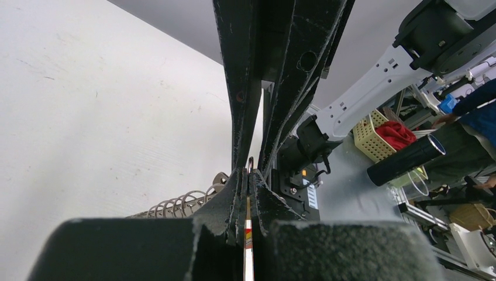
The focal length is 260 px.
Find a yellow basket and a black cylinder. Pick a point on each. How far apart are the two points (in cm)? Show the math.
Yellow basket: at (372, 146), depth ≈ 87.2 cm
Black cylinder: at (426, 148), depth ≈ 71.3 cm
Offset across the image ≈ 7.7 cm
Depth offset = 87.2 - 71.3 = 15.9 cm
Distance = sqrt(offset across the image^2 + depth offset^2) = sqrt(7.7^2 + 15.9^2) = 17.7 cm
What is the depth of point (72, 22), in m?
0.494
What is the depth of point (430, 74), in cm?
39.1
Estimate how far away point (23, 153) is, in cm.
32.6
